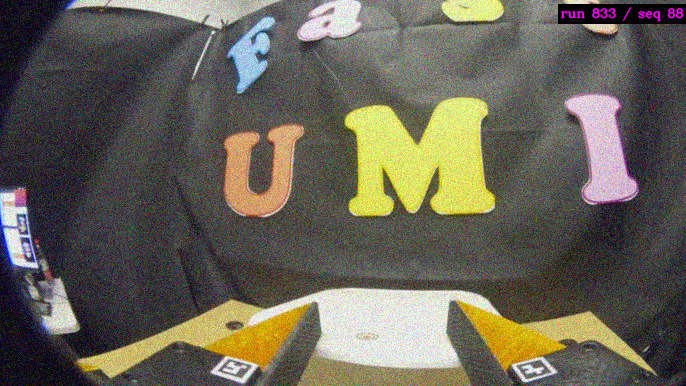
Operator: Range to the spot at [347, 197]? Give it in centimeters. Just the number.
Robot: 65.8
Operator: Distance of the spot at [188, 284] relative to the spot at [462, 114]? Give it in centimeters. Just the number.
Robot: 121.1
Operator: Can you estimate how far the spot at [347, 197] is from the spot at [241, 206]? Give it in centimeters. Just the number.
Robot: 37.0
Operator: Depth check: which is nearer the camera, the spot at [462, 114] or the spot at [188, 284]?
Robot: spot at [462, 114]
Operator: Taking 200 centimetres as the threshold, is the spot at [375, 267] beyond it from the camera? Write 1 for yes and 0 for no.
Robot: 0
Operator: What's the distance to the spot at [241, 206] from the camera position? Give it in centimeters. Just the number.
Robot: 79.1
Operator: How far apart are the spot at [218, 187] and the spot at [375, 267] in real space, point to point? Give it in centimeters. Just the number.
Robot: 60.3
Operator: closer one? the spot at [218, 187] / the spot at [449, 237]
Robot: spot at [449, 237]
